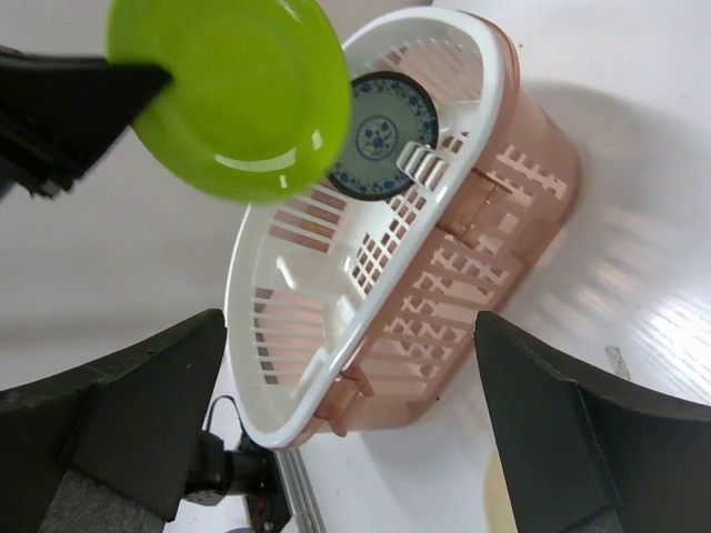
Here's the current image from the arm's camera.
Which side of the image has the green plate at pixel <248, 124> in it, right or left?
left
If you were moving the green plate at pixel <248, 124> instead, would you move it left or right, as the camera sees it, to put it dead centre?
right
